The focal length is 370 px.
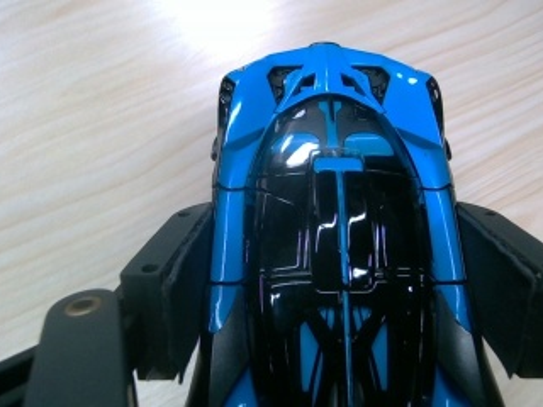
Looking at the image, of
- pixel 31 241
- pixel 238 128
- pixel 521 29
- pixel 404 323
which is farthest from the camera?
pixel 521 29

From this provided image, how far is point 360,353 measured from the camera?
0.238ft

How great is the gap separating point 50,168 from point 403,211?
15.4 cm

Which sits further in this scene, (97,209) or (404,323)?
(97,209)

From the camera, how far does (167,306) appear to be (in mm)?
67

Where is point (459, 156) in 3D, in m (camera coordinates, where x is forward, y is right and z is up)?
(0.166, 0.088, 0.022)

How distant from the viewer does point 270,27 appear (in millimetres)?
208

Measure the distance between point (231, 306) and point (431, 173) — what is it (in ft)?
0.18

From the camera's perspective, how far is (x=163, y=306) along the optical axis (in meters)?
0.07

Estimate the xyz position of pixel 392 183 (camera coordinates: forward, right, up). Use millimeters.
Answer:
(84, 28, 5)

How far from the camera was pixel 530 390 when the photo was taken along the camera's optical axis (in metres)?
0.11

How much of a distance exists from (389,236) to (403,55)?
15.4 cm

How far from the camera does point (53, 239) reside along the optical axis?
153mm

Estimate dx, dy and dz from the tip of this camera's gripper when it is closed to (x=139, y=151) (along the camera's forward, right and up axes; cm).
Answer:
(5.9, -7.7, 3.1)

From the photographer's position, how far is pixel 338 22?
0.21 m

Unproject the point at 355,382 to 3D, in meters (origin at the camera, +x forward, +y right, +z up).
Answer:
(0.071, 0.017, -0.035)

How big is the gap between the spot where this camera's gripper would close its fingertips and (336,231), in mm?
33

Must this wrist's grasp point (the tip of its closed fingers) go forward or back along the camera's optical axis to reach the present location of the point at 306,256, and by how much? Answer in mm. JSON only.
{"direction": "back", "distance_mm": 33}

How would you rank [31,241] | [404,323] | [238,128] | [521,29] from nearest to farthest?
[404,323] → [238,128] → [31,241] → [521,29]

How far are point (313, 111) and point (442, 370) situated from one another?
66 millimetres

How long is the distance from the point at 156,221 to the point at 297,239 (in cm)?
9.1

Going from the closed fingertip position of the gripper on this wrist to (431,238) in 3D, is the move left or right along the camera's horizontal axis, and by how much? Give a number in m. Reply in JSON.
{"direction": "right", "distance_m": 0.019}

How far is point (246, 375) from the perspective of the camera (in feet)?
0.24

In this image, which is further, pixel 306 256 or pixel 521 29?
pixel 521 29

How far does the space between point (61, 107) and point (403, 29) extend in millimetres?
186

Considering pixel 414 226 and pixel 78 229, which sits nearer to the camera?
pixel 414 226

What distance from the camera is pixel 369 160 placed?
0.282ft
